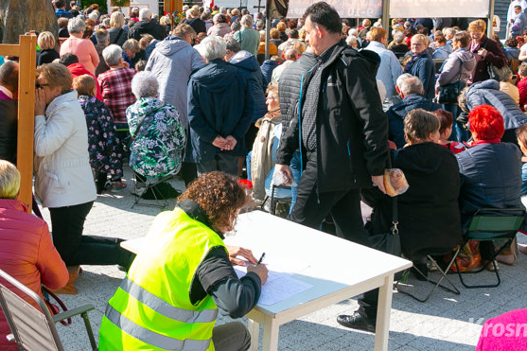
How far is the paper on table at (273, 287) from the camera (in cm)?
330.3
